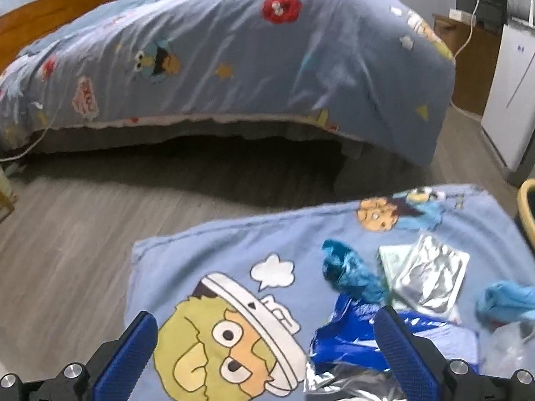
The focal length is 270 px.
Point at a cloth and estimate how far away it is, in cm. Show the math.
Location: (346, 271)
Edges: (336, 290), (364, 262)
Size in pixels = sqrt((364 - 336)^2 + (290 - 262)^2) = 40 px
Physical size ≈ 3.8 cm
Distance from the camera = focal length * physical size / size in pixels = 270 * 3.8 / 40 = 25.6 cm
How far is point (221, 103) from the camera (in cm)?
54.0
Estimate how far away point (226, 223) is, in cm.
32.0
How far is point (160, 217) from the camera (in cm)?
67.3
